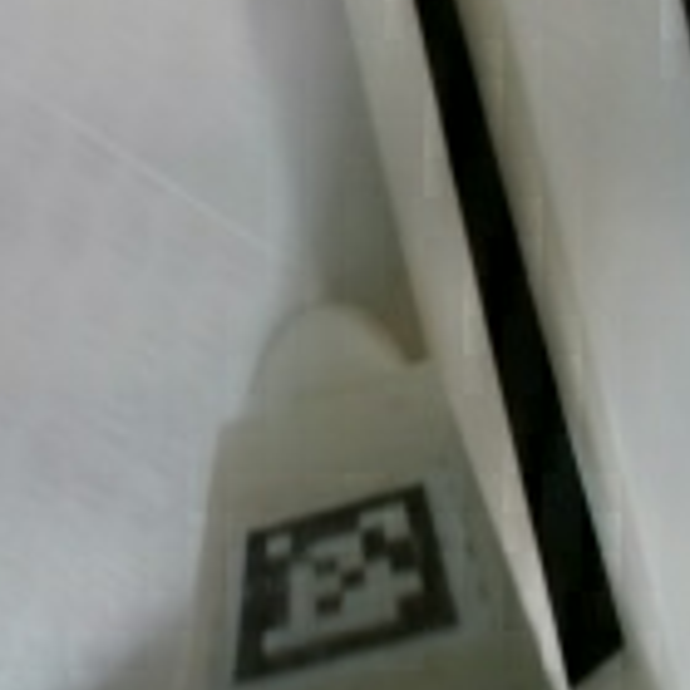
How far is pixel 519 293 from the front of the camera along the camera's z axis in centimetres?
13.2

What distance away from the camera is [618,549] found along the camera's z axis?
0.115 m

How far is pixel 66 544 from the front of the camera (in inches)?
5.25

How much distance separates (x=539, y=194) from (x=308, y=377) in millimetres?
43

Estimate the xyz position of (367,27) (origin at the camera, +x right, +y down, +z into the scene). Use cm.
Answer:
(0.3, -2.8, 12.4)

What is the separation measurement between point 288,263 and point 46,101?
0.042 m

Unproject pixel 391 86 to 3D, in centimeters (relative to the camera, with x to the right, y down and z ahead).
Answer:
(0.7, -2.3, 12.6)

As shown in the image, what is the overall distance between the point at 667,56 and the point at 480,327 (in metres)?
0.039

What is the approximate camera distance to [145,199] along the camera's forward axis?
126 mm

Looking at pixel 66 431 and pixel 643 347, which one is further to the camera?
pixel 66 431

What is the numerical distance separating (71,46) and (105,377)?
3.1 cm

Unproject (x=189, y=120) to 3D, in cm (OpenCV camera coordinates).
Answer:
(-2.5, -2.0, 12.5)

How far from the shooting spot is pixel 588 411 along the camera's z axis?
0.366 ft

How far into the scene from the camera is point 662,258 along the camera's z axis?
107 millimetres

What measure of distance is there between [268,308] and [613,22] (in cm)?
5.7

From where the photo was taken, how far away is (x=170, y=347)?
130 mm

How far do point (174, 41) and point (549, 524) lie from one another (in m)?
0.078

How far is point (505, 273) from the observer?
131 mm

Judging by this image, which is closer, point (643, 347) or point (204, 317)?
point (643, 347)

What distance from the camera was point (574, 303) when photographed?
10.8 centimetres
